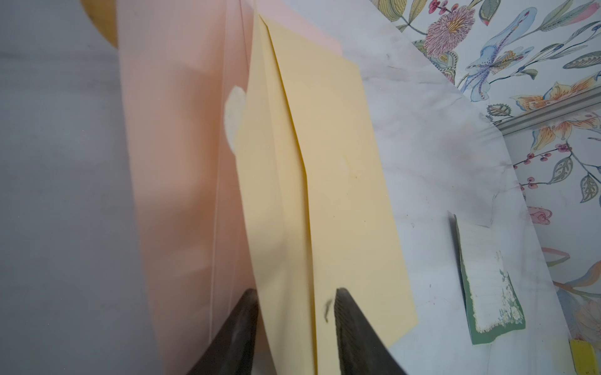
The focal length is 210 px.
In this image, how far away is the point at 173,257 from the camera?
0.086m

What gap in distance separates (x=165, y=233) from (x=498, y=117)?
2.920 feet

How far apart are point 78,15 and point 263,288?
0.442 ft

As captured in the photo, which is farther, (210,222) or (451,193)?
(451,193)

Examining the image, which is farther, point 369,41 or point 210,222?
point 369,41

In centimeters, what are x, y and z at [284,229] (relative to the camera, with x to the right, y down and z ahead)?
(-0.7, 2.3, 11.2)

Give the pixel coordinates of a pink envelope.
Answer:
(175, 162)

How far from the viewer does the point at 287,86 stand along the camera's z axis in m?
0.138

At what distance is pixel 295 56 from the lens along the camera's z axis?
15.2 cm

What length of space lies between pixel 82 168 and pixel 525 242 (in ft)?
2.265

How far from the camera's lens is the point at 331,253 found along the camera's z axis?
0.127 metres

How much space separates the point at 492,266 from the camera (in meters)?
0.293

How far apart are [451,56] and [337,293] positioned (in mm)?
543

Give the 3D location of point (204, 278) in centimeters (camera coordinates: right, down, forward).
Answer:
(-4.0, 3.8, 9.0)

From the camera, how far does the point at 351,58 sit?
215 millimetres

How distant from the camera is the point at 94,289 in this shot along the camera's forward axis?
0.071 metres

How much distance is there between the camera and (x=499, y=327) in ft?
0.841
